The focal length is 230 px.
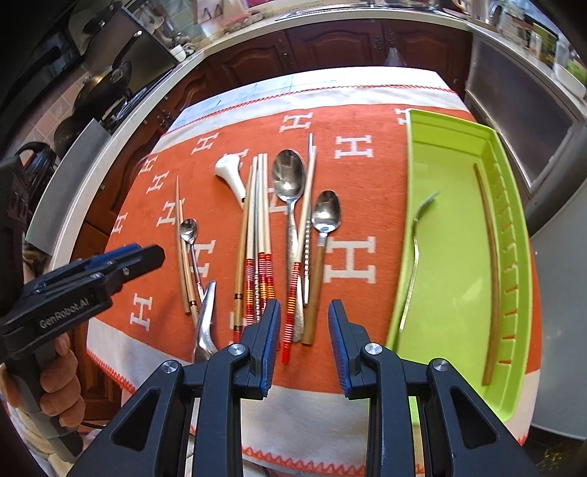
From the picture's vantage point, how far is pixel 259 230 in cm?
23.3

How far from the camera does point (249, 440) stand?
0.152 m

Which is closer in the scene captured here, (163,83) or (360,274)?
(360,274)

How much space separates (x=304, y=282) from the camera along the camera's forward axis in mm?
199

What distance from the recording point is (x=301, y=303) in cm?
19.1

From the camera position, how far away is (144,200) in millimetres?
337

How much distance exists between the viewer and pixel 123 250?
0.433 ft

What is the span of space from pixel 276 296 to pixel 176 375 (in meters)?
0.146

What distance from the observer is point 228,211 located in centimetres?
26.4

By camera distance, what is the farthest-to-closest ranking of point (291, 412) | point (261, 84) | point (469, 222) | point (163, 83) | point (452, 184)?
point (163, 83)
point (261, 84)
point (452, 184)
point (469, 222)
point (291, 412)

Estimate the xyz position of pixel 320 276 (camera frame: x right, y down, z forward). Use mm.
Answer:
(15, 22, 198)

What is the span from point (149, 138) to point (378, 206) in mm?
664

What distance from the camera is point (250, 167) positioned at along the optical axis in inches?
10.68

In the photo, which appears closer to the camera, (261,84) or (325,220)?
(325,220)

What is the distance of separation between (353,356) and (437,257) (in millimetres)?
151

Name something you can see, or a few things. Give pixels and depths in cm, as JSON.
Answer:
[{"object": "lime-green perforated plastic tray", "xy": [455, 135], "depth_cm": 20.2}, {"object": "white ceramic soup spoon", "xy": [230, 176], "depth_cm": 26.7}, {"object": "steel fork", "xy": [416, 259], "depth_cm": 18.4}, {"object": "single dark wooden chopstick", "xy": [493, 267], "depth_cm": 15.8}, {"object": "large polished steel tablespoon", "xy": [289, 183], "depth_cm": 23.8}, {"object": "brown wooden handle", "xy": [315, 287], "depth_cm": 19.3}]

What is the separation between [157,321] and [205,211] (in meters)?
0.157

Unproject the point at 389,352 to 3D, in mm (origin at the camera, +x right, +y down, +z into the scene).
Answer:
(32, 38, 74)
